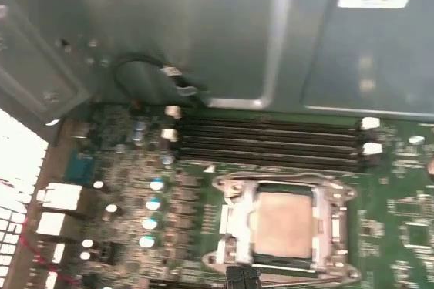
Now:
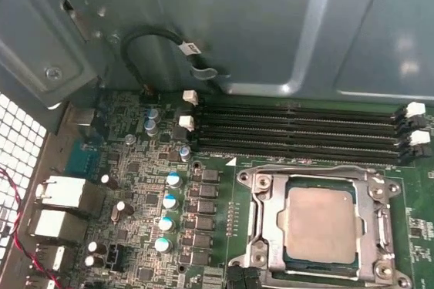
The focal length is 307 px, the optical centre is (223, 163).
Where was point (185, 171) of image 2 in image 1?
[168, 177]
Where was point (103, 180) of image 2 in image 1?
[97, 186]
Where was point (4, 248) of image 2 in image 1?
[14, 245]
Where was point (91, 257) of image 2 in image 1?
[87, 252]
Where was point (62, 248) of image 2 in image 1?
[61, 245]
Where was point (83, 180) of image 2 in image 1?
[80, 187]
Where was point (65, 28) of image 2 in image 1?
[62, 60]
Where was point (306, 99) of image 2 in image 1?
[277, 112]
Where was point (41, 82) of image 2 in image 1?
[41, 104]
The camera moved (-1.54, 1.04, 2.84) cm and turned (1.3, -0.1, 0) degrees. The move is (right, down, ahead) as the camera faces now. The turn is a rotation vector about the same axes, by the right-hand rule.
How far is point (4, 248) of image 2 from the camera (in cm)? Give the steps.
Match in image 1: (14, 245)
Lens distortion: small
Corrected for the turn = (14, 245) rotated by (-1.3, 0.1, 0) degrees = (13, 252)
Parallax in x = 13 - 4 = 9 px, too small to triangulate
Depth: about 15.2 cm
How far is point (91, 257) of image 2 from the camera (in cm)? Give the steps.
Match in image 1: (87, 252)
Lens distortion: small
Corrected for the turn = (87, 252) rotated by (-1.3, 0.1, 0) degrees = (87, 260)
Parallax in x = 87 - 91 = -4 px, too small to triangulate
Depth: about 17.5 cm
